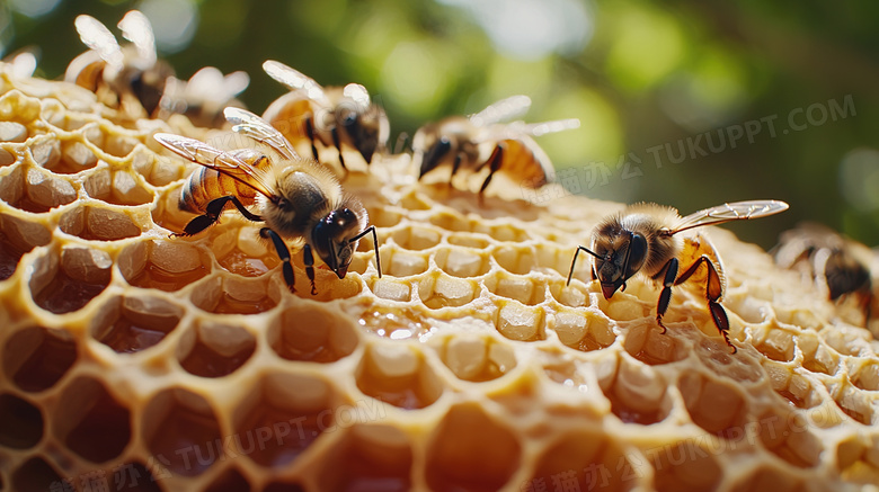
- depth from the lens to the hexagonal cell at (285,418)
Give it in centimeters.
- 4.3 cm.
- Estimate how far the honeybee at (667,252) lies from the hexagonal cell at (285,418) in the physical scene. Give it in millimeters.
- 26 mm.
